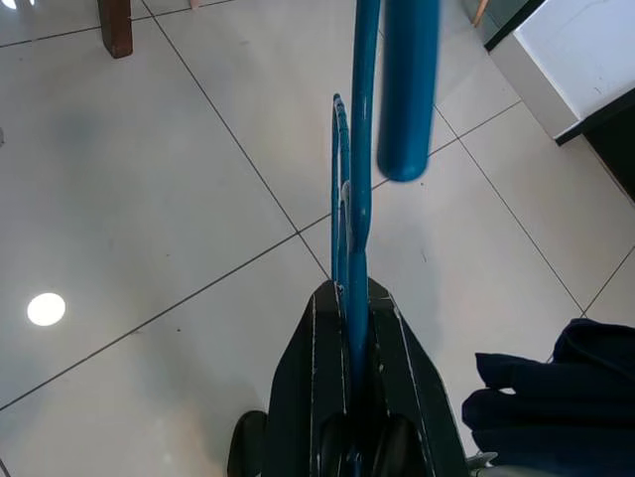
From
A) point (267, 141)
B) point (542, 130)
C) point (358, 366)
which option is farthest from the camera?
point (542, 130)

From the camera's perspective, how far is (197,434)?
2.229 ft

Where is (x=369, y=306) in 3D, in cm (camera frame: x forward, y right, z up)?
(7.9, 0.9, -1.4)

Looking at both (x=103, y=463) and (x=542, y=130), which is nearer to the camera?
(x=103, y=463)

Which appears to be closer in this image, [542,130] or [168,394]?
[168,394]

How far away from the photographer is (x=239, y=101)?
3.012 ft

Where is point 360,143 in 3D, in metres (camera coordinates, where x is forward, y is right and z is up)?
(0.071, 0.007, 0.016)

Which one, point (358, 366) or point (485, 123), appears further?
point (485, 123)

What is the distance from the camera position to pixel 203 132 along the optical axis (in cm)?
86.7

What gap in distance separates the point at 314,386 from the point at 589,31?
1.400 metres

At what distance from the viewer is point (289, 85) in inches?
38.53

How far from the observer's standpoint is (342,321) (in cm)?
7.9

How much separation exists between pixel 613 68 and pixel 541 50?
0.662ft

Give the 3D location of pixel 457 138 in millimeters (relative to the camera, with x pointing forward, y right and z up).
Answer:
(1144, 383, 270)

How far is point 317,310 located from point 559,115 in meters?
1.452

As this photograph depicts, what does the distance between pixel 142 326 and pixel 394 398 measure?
727 millimetres

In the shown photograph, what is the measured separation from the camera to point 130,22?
0.807m

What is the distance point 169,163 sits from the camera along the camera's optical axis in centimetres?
82.4

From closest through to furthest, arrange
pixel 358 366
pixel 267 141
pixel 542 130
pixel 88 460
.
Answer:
pixel 358 366, pixel 88 460, pixel 267 141, pixel 542 130

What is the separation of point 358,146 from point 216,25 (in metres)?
1.038

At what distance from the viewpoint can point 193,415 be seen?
687 millimetres

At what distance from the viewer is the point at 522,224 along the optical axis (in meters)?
1.136
